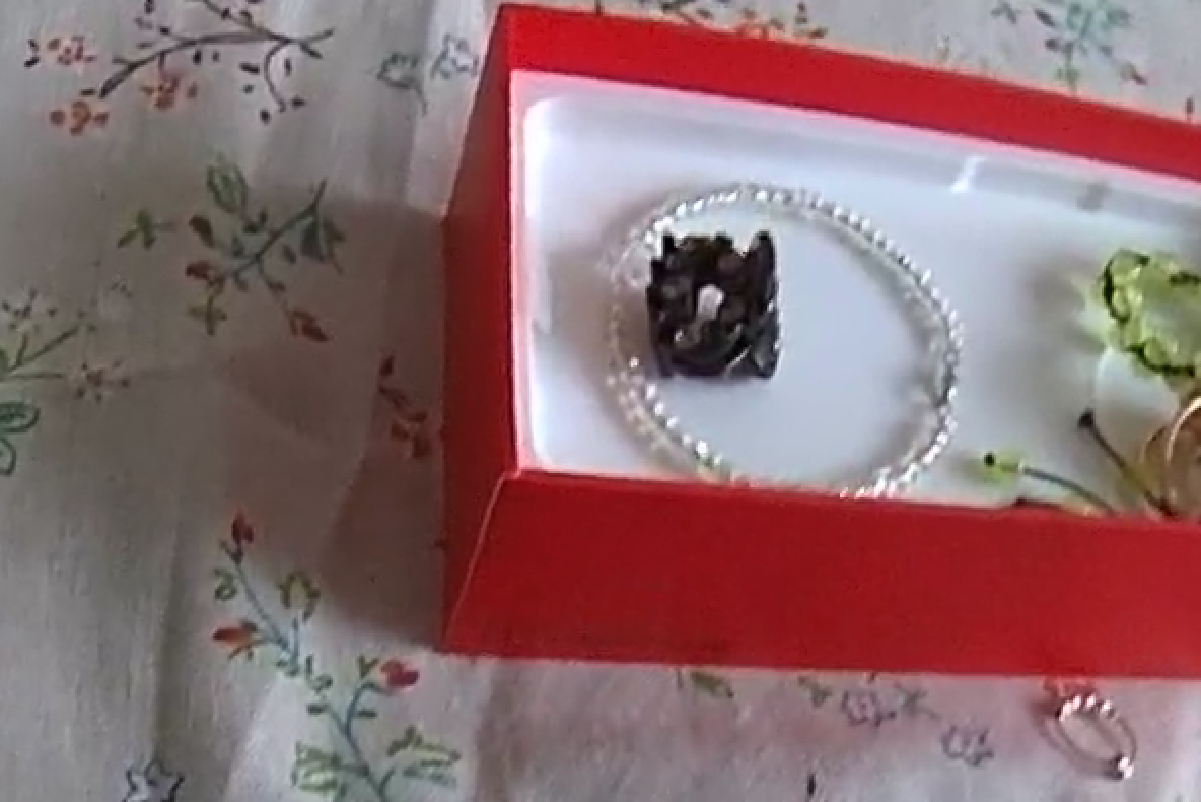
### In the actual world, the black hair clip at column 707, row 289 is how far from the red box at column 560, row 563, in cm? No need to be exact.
approximately 5 cm

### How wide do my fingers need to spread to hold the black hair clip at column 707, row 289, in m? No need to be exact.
approximately 0.02 m

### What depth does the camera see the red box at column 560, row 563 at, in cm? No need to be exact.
approximately 22 cm

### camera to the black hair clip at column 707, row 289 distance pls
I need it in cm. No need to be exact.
approximately 24 cm

